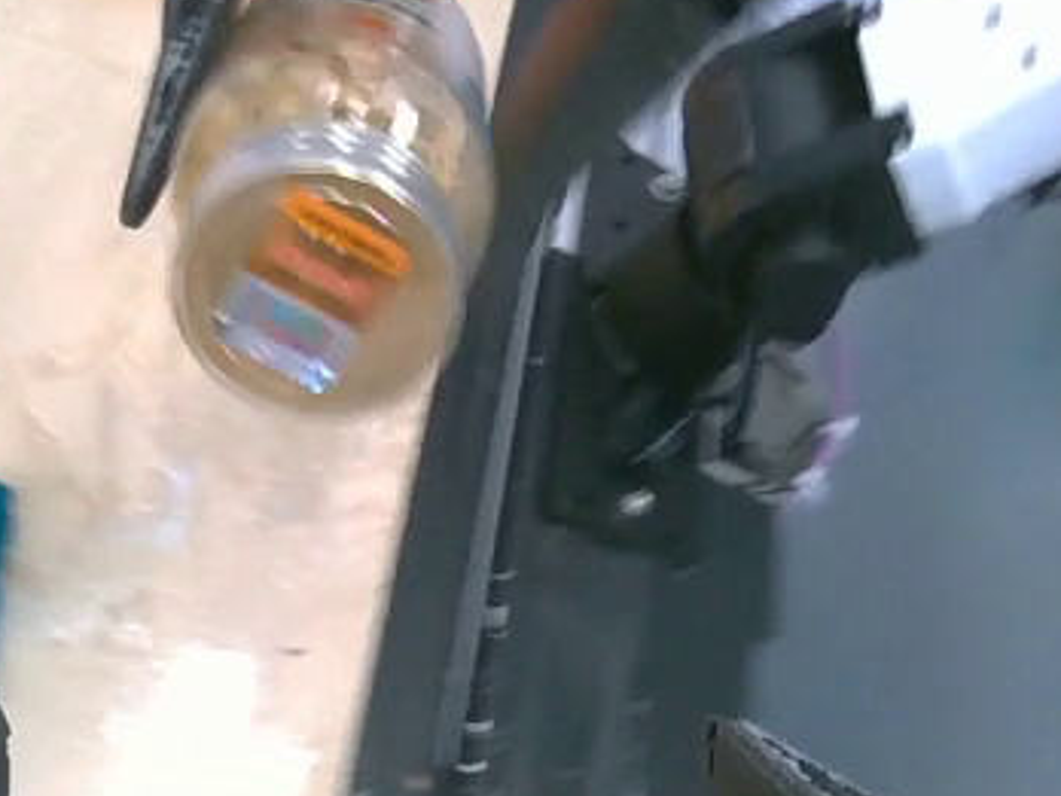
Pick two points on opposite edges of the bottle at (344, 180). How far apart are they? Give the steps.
Actual span: about 4.8 cm
Opposite edges: (175, 176), (492, 185)
Apparent span = sqrt((492 - 175)^2 + (185 - 176)^2) = 317 px
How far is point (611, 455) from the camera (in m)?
0.465
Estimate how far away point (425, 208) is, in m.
0.156
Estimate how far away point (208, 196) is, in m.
0.155
